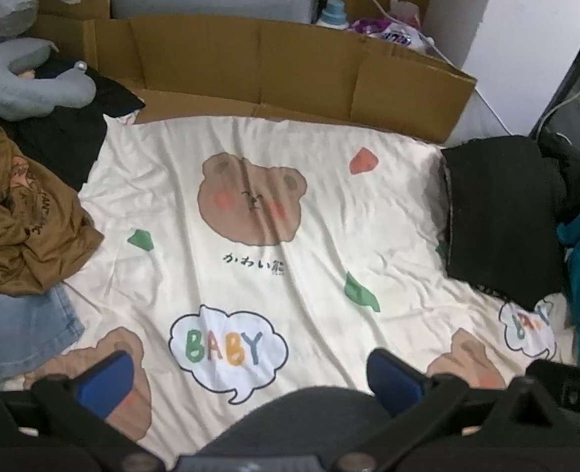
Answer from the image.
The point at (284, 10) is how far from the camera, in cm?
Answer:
About 67.3 cm
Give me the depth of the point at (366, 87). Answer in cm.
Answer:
About 70.6 cm
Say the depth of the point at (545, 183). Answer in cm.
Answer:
About 63.5 cm
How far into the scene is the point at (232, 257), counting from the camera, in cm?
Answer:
About 59.1 cm
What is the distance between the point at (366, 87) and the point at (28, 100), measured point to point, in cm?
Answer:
About 67.9 cm
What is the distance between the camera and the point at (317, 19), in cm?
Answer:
About 73.7 cm
